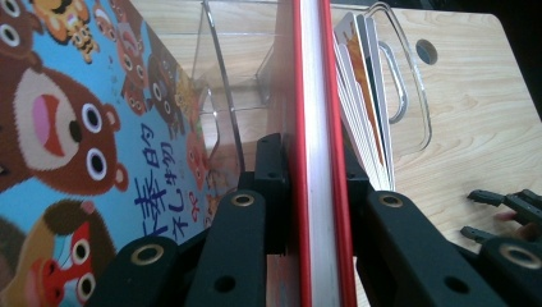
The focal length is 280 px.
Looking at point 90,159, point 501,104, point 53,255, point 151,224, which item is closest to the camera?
point 53,255

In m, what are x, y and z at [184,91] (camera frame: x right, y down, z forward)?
(-0.082, -0.059, 0.262)

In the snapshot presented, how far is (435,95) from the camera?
1.511ft

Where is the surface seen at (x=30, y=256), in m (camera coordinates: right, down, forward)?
(-0.061, 0.026, 0.070)

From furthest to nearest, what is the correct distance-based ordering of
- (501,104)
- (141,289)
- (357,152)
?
(501,104)
(357,152)
(141,289)

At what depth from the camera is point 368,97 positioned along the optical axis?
8.61 inches

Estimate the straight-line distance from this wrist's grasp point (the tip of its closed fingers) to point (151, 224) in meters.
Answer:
0.081

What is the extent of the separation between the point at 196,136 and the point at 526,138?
607mm

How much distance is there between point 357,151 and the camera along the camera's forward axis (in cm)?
20.4

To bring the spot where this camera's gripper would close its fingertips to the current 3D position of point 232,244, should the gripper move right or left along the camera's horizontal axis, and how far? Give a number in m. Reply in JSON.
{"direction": "left", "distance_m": 0.018}

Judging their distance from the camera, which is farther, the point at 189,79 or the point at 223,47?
the point at 223,47

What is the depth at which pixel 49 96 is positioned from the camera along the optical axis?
0.288ft

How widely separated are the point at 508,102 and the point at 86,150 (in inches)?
26.71

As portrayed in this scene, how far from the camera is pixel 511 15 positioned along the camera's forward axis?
3.823 feet

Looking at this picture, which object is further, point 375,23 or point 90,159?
point 375,23

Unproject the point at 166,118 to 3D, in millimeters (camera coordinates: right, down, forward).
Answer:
(-73, -25, 194)

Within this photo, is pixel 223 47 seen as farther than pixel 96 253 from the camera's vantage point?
Yes

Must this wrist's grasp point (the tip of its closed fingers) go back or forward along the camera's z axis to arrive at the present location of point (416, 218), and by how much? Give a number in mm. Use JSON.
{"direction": "back", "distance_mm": 46}

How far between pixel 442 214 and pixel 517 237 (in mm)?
129

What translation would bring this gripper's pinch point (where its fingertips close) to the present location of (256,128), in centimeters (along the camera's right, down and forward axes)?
(-2.8, -3.2, 22.3)

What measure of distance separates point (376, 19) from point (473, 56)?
40.6 centimetres

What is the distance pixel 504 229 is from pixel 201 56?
52.1 centimetres

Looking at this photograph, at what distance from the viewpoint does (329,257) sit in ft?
0.221

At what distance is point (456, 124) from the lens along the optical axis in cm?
46.1

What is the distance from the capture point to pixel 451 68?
1.618ft

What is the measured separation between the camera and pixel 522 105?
539 mm

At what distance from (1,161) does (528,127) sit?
72.9 centimetres
